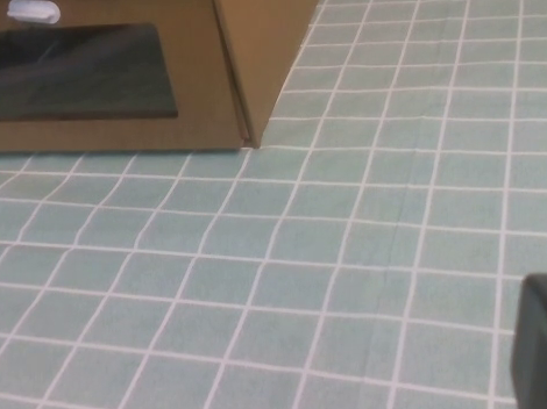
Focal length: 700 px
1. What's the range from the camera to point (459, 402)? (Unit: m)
about 0.351 metres
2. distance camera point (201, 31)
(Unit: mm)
about 489 millimetres
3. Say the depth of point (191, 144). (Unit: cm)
about 55.5 centimetres
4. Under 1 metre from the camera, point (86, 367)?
yes
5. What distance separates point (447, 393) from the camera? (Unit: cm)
about 35.6 centimetres
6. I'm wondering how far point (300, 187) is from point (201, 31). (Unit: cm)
about 12.9 centimetres
